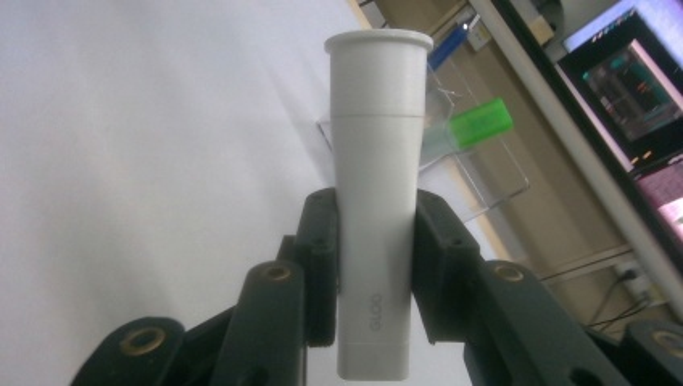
> Please report the distance between the lens and the spot at pixel (282,219). Use centimetres. Leave out the unit.
21.4
> What's the depth of the spot at pixel (70,332) in this frame in centimetres? Leave out the unit.
12.2
> Where in the image can you see a white glue stick?
(376,161)
